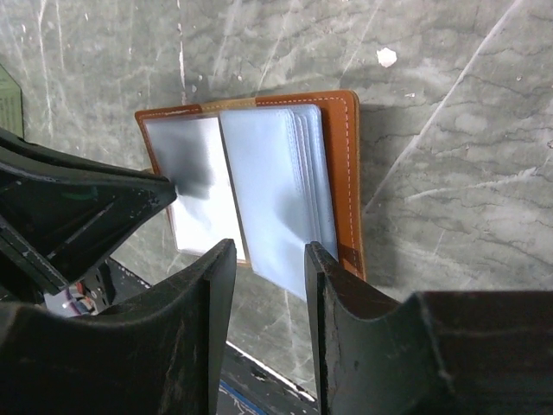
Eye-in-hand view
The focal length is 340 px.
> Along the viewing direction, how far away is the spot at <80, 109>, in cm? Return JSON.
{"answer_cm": 27.6}
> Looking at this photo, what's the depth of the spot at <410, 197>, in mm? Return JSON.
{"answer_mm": 145}
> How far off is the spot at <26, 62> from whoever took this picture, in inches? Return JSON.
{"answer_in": 11.8}
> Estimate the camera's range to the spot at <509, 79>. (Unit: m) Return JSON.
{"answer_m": 0.111}
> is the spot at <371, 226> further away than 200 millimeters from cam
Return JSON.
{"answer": false}
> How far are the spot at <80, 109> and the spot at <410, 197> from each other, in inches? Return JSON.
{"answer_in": 10.5}
